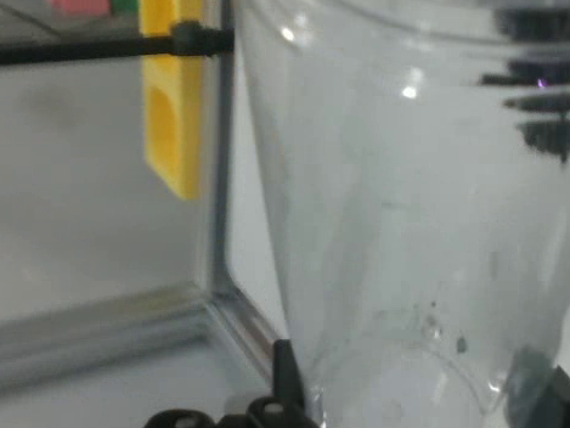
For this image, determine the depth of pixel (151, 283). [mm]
1155 mm
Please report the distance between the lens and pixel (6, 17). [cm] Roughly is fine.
217 cm
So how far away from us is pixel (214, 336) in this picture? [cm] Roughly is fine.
101 cm
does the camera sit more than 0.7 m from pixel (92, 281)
yep
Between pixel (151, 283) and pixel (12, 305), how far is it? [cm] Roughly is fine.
20 cm
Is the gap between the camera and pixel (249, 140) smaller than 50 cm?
nope
